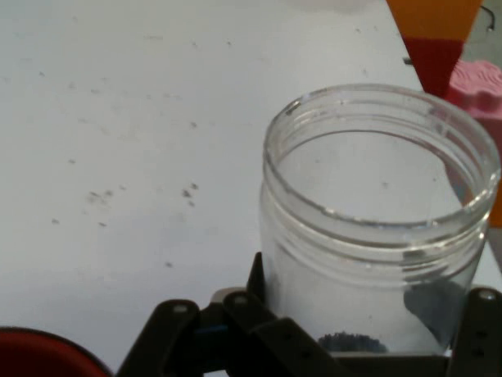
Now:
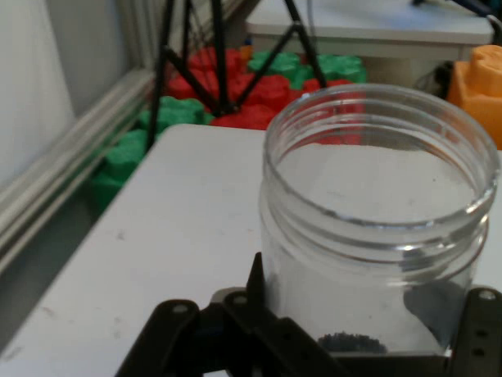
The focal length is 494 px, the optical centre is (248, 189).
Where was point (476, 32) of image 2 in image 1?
out of view
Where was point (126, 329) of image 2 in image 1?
out of view
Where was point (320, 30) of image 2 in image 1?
out of view
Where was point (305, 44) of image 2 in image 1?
out of view
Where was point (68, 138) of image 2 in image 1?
out of view
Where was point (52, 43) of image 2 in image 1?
out of view
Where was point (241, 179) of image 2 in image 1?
[41, 25]
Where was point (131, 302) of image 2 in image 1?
out of view
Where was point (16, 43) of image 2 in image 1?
out of view
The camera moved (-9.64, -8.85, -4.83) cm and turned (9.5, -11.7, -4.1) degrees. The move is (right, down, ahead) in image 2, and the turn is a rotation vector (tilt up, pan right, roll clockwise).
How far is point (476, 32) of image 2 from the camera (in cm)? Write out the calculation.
Same point in image 1: out of view, so can't triangulate
Depth by eye ≈ 117.8 cm
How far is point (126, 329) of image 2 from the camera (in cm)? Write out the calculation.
Same point in image 1: out of view, so can't triangulate
Depth by eye ≈ 49.6 cm
